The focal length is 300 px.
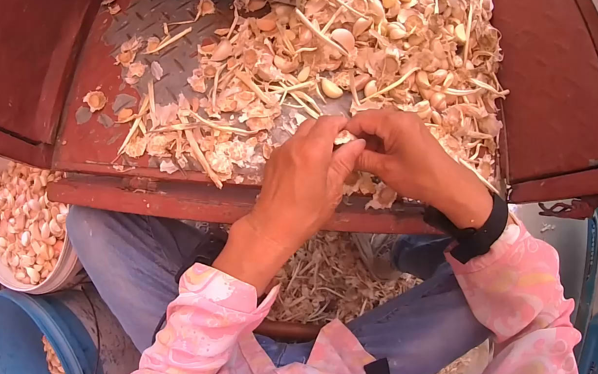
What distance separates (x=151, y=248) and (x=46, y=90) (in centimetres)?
25.3

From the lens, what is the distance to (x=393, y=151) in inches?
9.76

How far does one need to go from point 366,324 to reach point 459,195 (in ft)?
0.77

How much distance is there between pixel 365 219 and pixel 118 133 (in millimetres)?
307

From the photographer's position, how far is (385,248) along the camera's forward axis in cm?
67.4

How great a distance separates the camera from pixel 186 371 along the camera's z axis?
0.22m

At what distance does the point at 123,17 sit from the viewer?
1.054 ft

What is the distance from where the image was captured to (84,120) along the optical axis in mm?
298

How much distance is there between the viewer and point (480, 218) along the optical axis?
226 mm

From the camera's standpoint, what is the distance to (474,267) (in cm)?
25.1

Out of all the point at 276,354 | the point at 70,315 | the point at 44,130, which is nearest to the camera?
the point at 44,130

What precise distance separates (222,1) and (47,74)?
252 mm

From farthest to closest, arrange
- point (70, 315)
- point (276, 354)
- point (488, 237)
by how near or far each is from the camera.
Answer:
point (70, 315)
point (276, 354)
point (488, 237)

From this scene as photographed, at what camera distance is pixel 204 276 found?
0.764 feet

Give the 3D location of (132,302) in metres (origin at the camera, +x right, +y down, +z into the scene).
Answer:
(-0.205, 0.152, 0.320)

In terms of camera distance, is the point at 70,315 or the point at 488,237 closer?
the point at 488,237

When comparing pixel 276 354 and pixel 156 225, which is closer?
pixel 276 354

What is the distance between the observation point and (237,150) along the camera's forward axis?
314 millimetres

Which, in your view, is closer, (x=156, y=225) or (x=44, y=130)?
(x=44, y=130)

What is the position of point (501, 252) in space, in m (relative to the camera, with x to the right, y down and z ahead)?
(0.188, 0.060, 0.224)

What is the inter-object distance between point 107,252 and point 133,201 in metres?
0.09

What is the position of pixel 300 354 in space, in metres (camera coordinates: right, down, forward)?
(0.010, 0.227, 0.364)

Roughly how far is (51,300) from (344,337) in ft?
1.66
